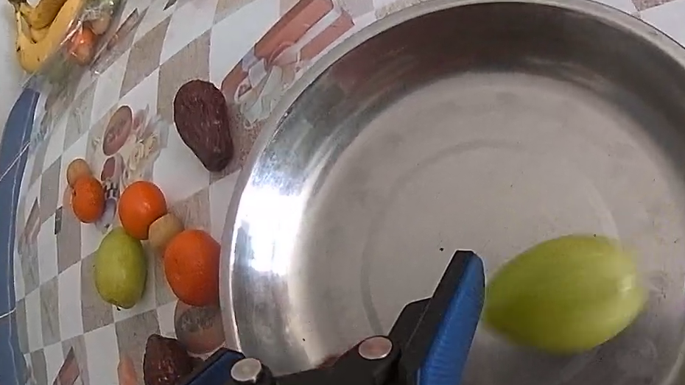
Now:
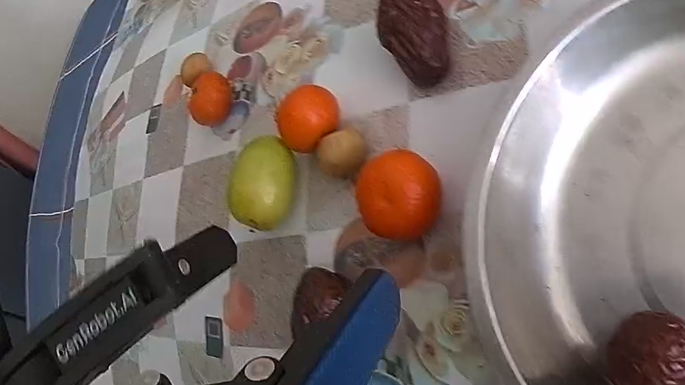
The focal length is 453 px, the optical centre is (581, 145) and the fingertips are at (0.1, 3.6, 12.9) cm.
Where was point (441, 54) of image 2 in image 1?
[219, 141]
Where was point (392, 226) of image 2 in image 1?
[188, 295]
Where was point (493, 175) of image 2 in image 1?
[236, 247]
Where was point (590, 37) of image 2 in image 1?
[307, 106]
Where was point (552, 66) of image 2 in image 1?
[274, 143]
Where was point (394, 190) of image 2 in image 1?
[182, 265]
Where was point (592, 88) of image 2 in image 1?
[323, 151]
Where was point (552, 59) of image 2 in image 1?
[271, 137]
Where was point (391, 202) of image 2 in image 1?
[182, 275]
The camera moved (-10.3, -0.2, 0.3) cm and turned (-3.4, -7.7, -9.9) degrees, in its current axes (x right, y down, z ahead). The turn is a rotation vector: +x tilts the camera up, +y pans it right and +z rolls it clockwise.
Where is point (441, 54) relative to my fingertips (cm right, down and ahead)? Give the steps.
Same point in image 1: (219, 141)
Lens distortion: too large to triangulate
Depth ≈ 21.7 cm
Right of the camera ≈ -7.0 cm
Down from the camera ≈ -4.5 cm
From the fingertips = (right, down, depth) − fingertips = (-7.0, -4.5, 21.7) − (0.1, 3.6, 12.9) = (-7.1, -8.1, 8.8) cm
Would closing now pinch that exact spot? no
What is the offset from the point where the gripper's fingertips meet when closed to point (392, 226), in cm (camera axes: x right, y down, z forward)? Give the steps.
Same point in image 1: (188, 295)
Lens distortion: too large to triangulate
Depth ≈ 17.9 cm
Right of the camera ≈ -8.0 cm
Down from the camera ≈ 3.5 cm
From the fingertips = (right, down, depth) − fingertips = (-8.0, 3.5, 17.9) − (0.1, 3.6, 12.9) = (-8.1, -0.1, 5.0) cm
Would closing now pinch that exact spot? no
